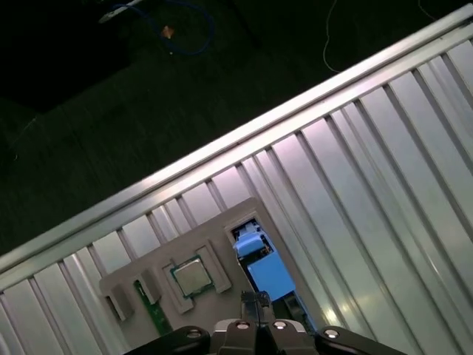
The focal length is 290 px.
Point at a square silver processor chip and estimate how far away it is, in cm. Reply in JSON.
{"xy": [193, 277], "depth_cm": 31.7}
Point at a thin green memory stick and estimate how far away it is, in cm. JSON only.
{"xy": [155, 310], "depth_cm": 31.2}
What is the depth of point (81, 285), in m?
0.337
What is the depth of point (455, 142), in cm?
34.0
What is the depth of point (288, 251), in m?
0.336
